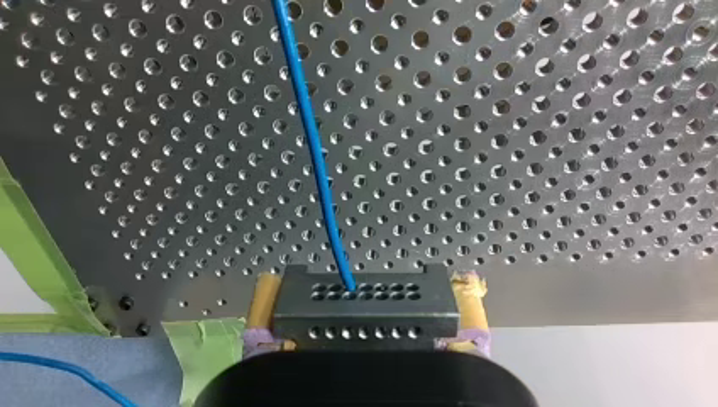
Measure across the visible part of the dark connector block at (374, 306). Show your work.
True size ≈ 3.6 cm
Endpoints: (275, 306), (456, 306)
Apparent size = 456 - 275 = 181 px
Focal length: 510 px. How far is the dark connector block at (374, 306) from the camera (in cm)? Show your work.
Distance = focal length × true size / apparent size = 510 × 3.6 / 181 = 10.1 cm
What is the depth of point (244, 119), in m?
0.28
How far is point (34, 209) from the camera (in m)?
0.33
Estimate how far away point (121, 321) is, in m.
0.39
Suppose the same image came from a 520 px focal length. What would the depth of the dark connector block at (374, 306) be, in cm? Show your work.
Distance = focal length × true size / apparent size = 520 × 3.6 / 181 = 10.3 cm
